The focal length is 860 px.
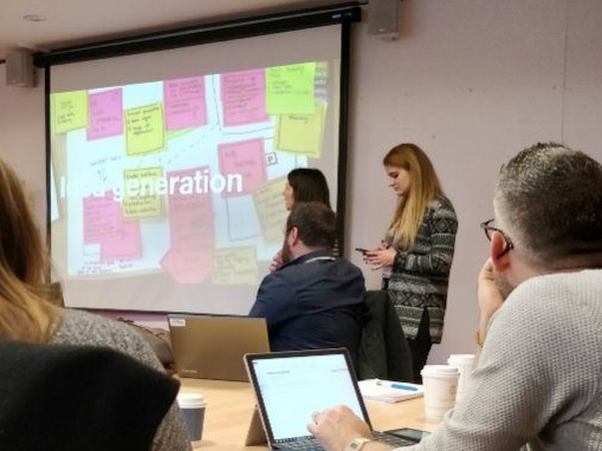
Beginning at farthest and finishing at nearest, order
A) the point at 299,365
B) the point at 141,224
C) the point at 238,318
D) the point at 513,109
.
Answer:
the point at 141,224 > the point at 513,109 > the point at 238,318 > the point at 299,365

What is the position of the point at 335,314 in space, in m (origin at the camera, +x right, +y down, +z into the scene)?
(0.11, 0.28, 2.68)

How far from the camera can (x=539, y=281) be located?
1318mm

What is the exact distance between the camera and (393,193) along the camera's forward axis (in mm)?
4691

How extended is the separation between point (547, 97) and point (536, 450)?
3.15 meters

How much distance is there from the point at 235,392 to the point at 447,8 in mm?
2824

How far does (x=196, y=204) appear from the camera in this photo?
540 cm

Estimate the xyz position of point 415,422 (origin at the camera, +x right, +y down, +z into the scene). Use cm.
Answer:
(27, 46, 203)

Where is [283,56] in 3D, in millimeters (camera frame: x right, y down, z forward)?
(-103, -986, 5010)

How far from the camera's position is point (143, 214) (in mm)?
5651

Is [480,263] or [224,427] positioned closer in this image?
[224,427]

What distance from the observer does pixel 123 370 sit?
0.80 meters

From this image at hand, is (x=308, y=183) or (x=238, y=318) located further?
(x=308, y=183)

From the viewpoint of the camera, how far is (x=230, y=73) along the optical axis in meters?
5.23

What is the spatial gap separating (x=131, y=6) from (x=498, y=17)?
2.09 m

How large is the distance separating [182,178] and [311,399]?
381 cm

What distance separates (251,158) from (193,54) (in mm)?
795

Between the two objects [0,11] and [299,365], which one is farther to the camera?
[0,11]

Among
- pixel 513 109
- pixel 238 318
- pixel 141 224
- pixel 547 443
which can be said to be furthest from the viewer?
pixel 141 224

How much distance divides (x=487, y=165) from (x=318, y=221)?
5.82ft

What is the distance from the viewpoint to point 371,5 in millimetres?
4588

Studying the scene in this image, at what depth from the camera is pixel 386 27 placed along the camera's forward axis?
14.9ft

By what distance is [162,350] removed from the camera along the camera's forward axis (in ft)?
8.63
